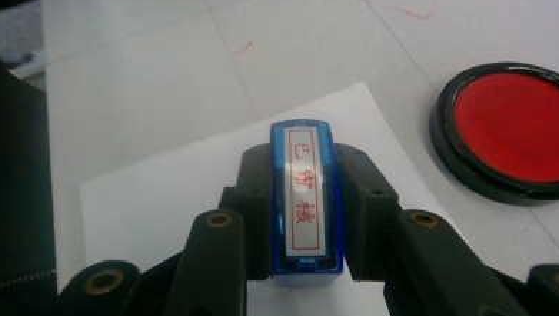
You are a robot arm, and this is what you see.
lens-to-blue stamp seen at (305,198) distance: 83 mm.
range delta the surface at (368,152) minus the surface at (253,192): 73 mm.
range to the surface at (308,136): 90 mm.
farther of the surface at (236,215) and the surface at (359,136): The surface at (359,136).
